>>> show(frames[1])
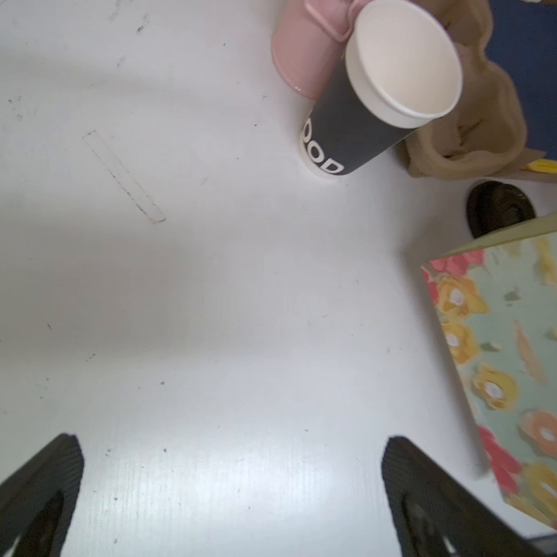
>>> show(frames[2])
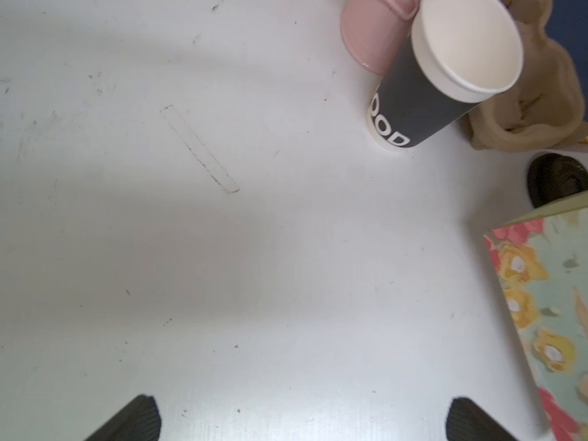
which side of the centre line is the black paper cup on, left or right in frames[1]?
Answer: Right
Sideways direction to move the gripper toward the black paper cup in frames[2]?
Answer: Right
